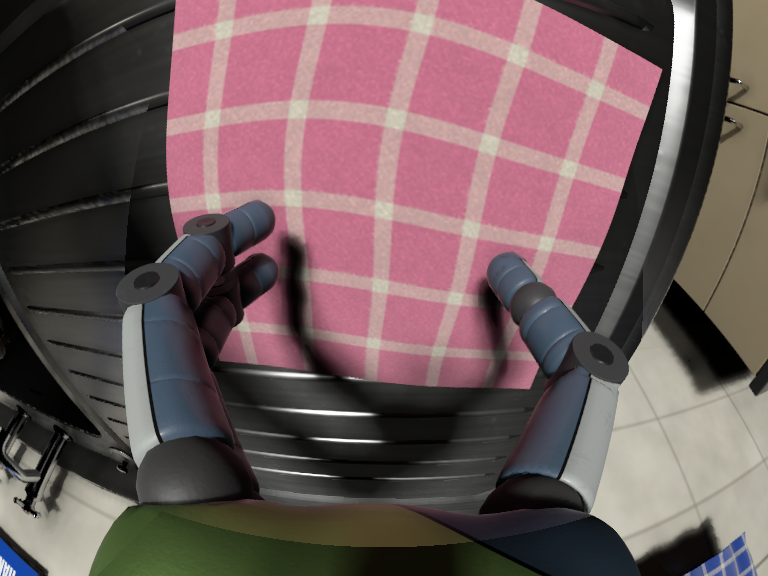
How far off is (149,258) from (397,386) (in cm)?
18.0

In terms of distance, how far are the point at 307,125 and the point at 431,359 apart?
0.15 meters

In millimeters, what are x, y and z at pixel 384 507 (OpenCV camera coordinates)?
(0, 29, 37)

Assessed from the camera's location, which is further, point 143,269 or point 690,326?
point 690,326

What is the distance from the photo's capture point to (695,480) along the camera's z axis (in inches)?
13.20

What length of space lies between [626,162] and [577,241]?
1.92 inches

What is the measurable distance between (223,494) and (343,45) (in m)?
0.14

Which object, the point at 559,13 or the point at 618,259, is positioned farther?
the point at 618,259

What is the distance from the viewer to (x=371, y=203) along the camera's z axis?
141mm

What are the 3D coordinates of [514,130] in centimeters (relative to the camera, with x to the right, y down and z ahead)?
(5.4, -6.6, 11.9)

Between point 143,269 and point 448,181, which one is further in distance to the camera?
point 448,181

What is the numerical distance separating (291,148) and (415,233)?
0.219 ft

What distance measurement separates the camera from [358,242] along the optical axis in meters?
0.15

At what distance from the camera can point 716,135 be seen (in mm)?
99

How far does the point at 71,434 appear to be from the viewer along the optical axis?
0.36 m

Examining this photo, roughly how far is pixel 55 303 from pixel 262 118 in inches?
10.18

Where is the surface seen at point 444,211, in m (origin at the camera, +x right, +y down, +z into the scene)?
(0.027, -0.034, 0.142)

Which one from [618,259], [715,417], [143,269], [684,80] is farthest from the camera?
[715,417]

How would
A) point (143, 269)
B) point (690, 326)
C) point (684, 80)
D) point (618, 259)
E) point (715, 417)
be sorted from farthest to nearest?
point (690, 326)
point (715, 417)
point (618, 259)
point (684, 80)
point (143, 269)

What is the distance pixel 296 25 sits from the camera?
3.75 inches

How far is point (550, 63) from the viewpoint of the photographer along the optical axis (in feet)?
0.33

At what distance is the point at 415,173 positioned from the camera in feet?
0.43

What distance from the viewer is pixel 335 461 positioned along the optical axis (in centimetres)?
28.9
